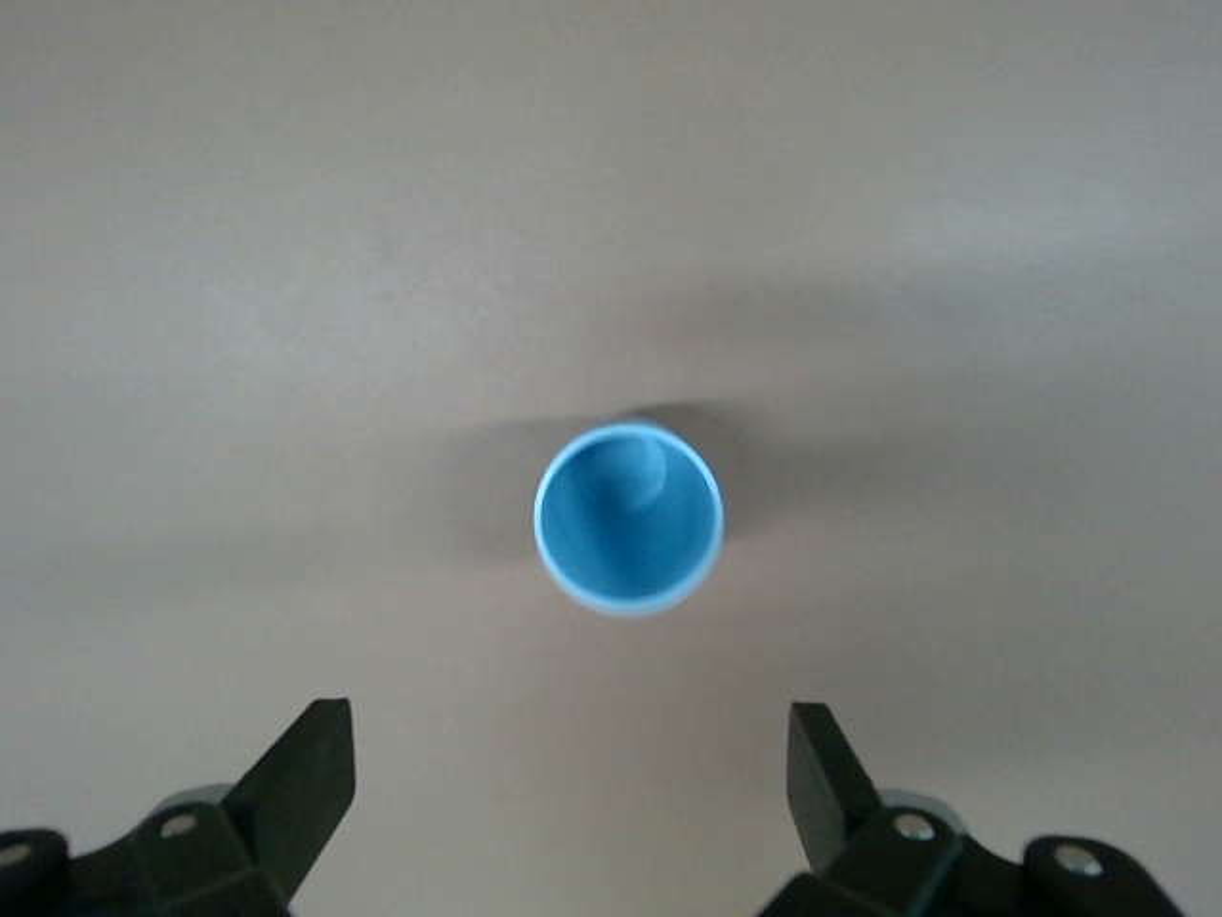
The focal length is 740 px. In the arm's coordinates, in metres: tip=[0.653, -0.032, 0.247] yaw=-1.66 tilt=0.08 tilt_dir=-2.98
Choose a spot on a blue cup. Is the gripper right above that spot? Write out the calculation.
Blue cup: pixel (631, 516)
Spot straight below the gripper: (589, 512)
Gap right in the picture: about 0.022 m
Gap up in the picture: about -0.004 m
Picture right, in the arm's axes = (cos(yaw), sin(yaw)) = (cos(-1.66), sin(-1.66)) = (-0.089, -0.996)
Picture up, in the arm's axes = (-sin(yaw), cos(yaw)) = (0.996, -0.089)
Move = gap right * picture right + gap up * picture up = 0.022 * (-0.089, -0.996) + (-0.004) * (0.996, -0.089) = (-0.006, -0.022) m
Goal = tip + move = (0.653, -0.032) + (-0.006, -0.022) = (0.647, -0.054) m
Distance to move = sqrt((-0.006)^2 + (-0.022)^2) = 0.023 m
Lined up (within 0.02 m)? 0.023 >= 0.02, so no
